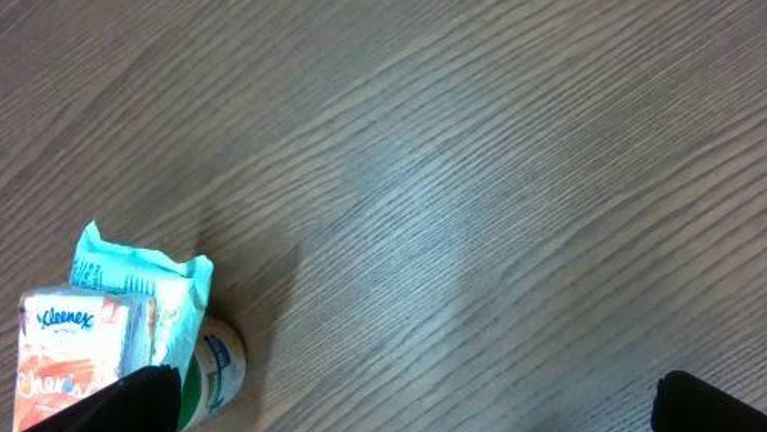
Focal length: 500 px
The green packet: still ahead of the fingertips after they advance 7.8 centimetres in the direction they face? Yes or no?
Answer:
Yes
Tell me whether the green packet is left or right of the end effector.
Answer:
Left
